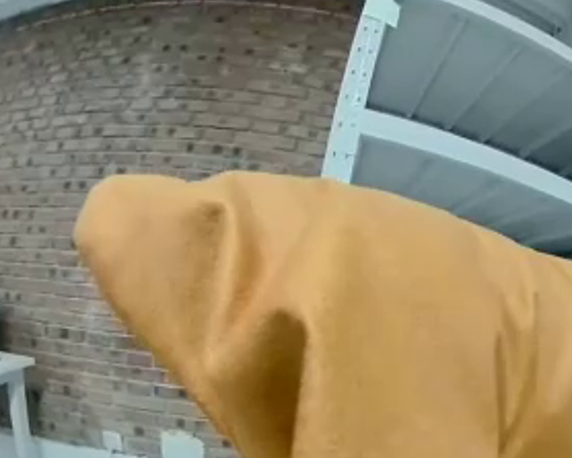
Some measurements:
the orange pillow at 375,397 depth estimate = 7.1 cm
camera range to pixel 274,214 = 12.1 cm
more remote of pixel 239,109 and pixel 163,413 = pixel 239,109
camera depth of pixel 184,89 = 139.6 cm
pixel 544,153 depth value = 104.7 cm
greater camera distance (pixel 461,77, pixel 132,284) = pixel 461,77
